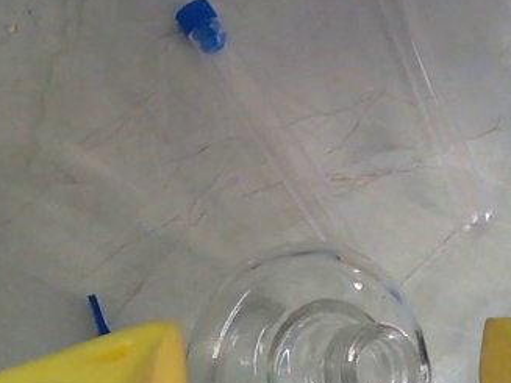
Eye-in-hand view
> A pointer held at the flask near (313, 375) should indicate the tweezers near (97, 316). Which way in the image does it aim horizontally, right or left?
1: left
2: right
1
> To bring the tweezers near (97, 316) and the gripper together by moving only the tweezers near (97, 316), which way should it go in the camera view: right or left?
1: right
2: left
1
